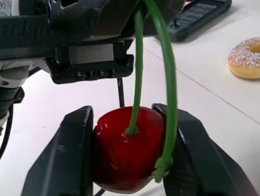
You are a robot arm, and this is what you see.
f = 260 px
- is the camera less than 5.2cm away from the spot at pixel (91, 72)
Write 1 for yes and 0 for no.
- 0
